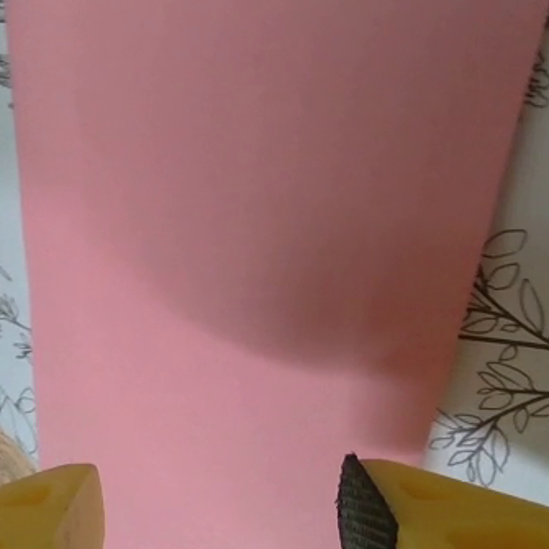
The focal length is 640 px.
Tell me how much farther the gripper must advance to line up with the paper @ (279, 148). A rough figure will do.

3 cm

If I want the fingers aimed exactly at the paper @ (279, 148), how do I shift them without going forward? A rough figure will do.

1 cm to the right and 4 cm up

